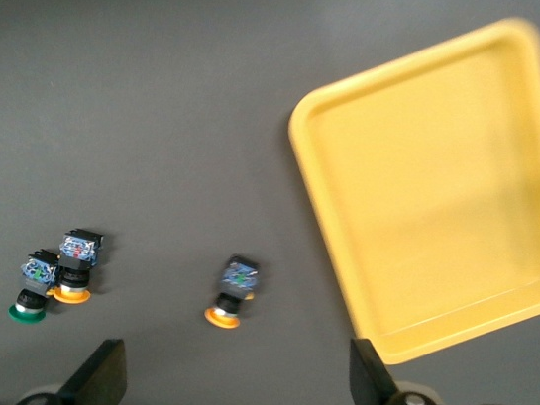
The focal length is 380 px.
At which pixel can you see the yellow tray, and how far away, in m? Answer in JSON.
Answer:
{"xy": [440, 186], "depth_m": 0.448}

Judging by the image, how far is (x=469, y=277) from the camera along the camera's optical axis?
0.473 metres

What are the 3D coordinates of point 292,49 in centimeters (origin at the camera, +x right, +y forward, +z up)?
(2.4, 40.8, 16.1)

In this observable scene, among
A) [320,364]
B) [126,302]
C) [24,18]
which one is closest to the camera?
[24,18]

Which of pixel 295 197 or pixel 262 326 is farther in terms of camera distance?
pixel 262 326

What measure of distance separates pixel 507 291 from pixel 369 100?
297mm

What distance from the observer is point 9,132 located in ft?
1.320

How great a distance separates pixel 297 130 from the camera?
39.3cm

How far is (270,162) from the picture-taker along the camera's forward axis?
1.411 ft

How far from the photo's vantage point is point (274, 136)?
16.71 inches

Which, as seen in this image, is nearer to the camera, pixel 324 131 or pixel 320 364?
pixel 324 131

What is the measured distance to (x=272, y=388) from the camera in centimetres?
48.6

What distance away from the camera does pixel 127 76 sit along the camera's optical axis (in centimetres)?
40.1

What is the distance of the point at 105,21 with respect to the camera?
1.278 ft

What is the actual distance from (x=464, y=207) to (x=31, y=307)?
503 mm

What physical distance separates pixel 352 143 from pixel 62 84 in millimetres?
316

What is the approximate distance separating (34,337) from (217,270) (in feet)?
0.791

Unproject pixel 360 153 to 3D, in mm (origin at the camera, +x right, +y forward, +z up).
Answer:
(100, 432, 54)
